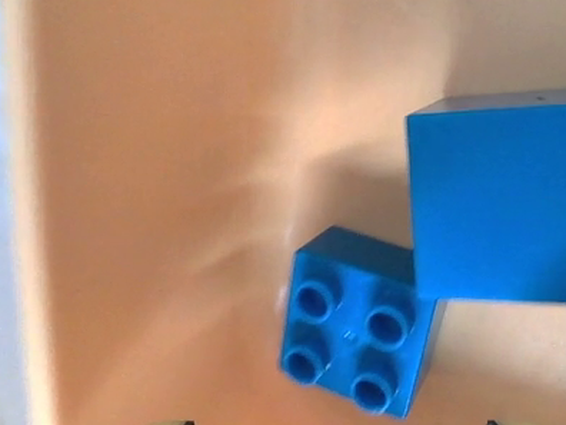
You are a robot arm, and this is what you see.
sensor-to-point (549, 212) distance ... 82 mm
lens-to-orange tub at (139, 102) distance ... 97 mm
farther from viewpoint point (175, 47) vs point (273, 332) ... point (273, 332)
